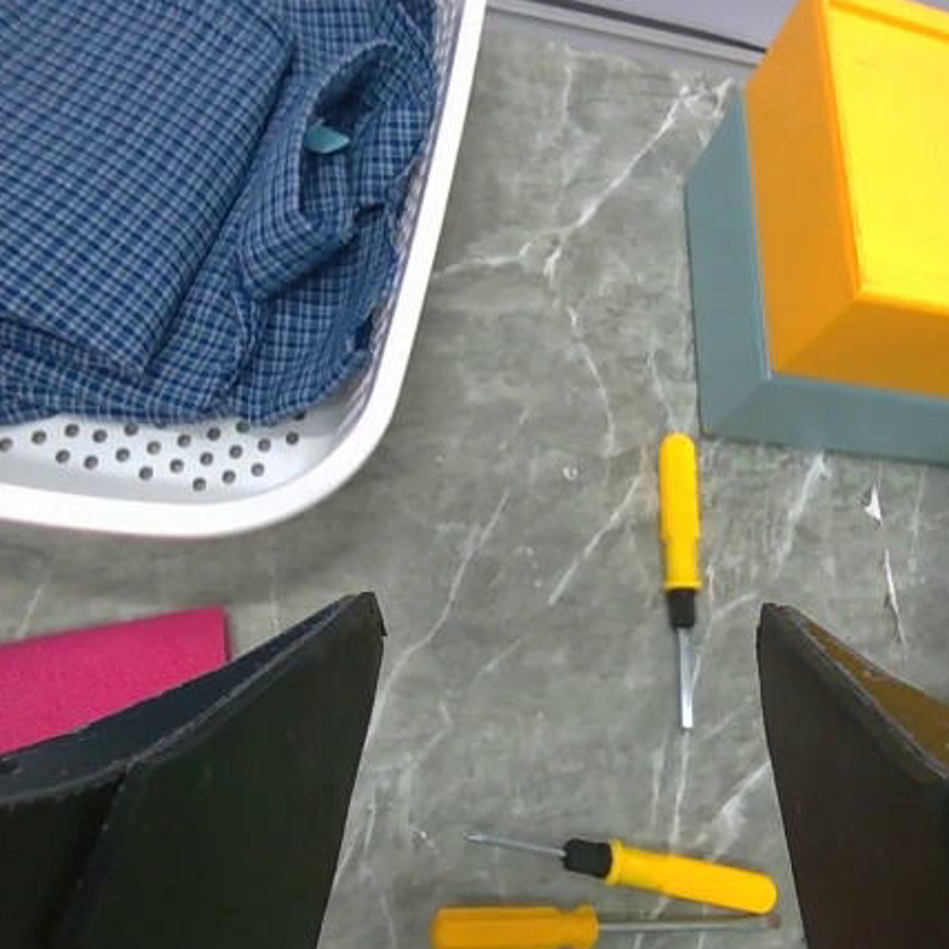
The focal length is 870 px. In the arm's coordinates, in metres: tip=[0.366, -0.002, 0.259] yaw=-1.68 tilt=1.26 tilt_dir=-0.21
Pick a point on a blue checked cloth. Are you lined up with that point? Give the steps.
Blue checked cloth: at (129, 245)
Where the gripper would land, going straight down: (405, 754)
Gap right in the image ≈ -0.132 m
Gap up in the image ≈ 0.183 m
Image right, in the arm's axes = (cos(yaw), sin(yaw)) = (cos(-1.68), sin(-1.68)) = (-0.109, -0.994)
Image up, in the arm's axes = (-sin(yaw), cos(yaw)) = (0.994, -0.109)
Move = gap right × image right + gap up × image up = -0.132 × (-0.109, -0.994) + 0.183 × (0.994, -0.109) = (0.196, 0.111) m
Target = tip + move = (0.366, -0.002) + (0.196, 0.111) = (0.562, 0.109) m
Length of the move = √(0.196² + 0.111²) = 0.225 m
Lined up (within 0.02 m)? 0.225 ≥ 0.02, so no
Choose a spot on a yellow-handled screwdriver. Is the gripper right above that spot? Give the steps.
Yellow-handled screwdriver: at (677, 876)
Where the gripper would land, going straight down: (405, 754)
Gap right in the image ≈ 0.118 m
Gap up in the image ≈ -0.047 m
Image right, in the arm's axes = (cos(yaw), sin(yaw)) = (cos(-1.68), sin(-1.68)) = (-0.109, -0.994)
Image up, in the arm's axes = (-sin(yaw), cos(yaw)) = (0.994, -0.109)
Move = gap right × image right + gap up × image up = 0.118 × (-0.109, -0.994) + (-0.047) × (0.994, -0.109) = (-0.060, -0.112) m
Target = tip + move = (0.366, -0.002) + (-0.060, -0.112) = (0.306, -0.114) m
Length of the move = √((-0.060)² + (-0.112)²) = 0.127 m
Lined up (within 0.02 m)? 0.127 ≥ 0.02, so no
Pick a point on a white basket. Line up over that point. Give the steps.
White basket: at (218, 477)
Where the gripper would land, going straight down: (405, 754)
Gap right in the image ≈ -0.091 m
Gap up in the image ≈ 0.110 m
Image right, in the arm's axes = (cos(yaw), sin(yaw)) = (cos(-1.68), sin(-1.68)) = (-0.109, -0.994)
Image up, in the arm's axes = (-sin(yaw), cos(yaw)) = (0.994, -0.109)
Move = gap right × image right + gap up × image up = -0.091 × (-0.109, -0.994) + 0.110 × (0.994, -0.109) = (0.119, 0.078) m
Target = tip + move = (0.366, -0.002) + (0.119, 0.078) = (0.485, 0.076) m
Length of the move = √(0.119² + 0.078²) = 0.142 m
Lined up to begin with (within 0.02 m)? 0.142 ≥ 0.02, so no
